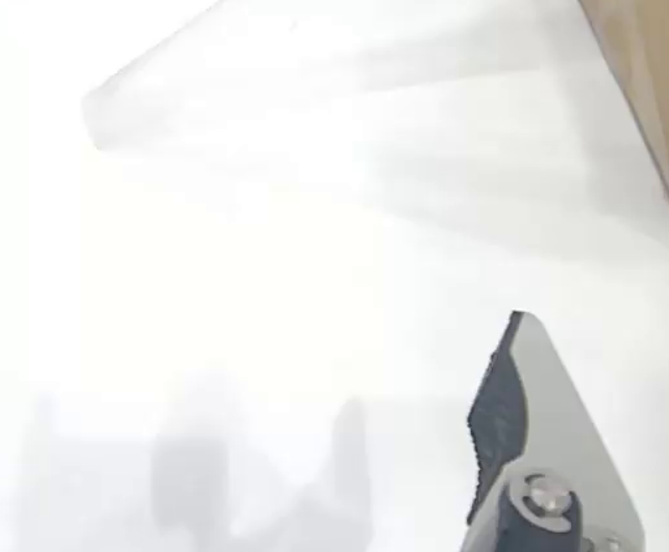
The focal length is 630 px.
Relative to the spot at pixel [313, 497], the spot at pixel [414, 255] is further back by 1.8 inches.
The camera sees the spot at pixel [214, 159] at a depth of 10.9 inches.
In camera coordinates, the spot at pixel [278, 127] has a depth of 11.3 inches.
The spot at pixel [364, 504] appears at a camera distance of 8.5 inches.
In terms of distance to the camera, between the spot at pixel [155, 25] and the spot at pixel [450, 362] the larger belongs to the spot at pixel [155, 25].
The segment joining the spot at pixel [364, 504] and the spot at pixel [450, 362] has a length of 2.4 inches.
